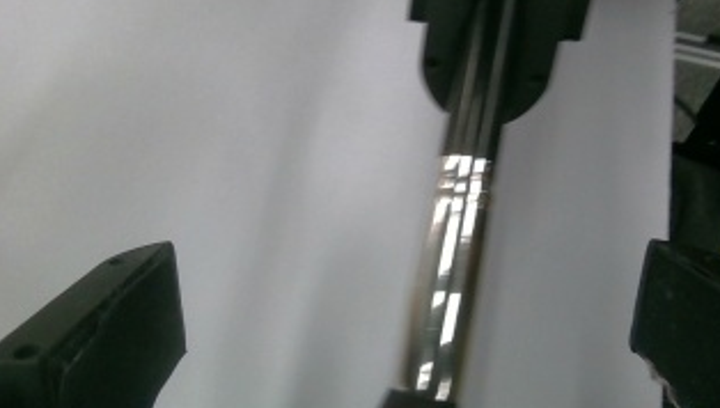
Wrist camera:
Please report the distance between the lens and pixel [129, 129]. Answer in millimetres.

205 mm

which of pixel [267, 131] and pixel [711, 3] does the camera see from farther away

pixel [711, 3]

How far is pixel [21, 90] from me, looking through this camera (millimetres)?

211 mm

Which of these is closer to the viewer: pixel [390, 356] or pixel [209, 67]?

pixel [390, 356]

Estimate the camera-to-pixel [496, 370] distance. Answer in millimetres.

167 mm

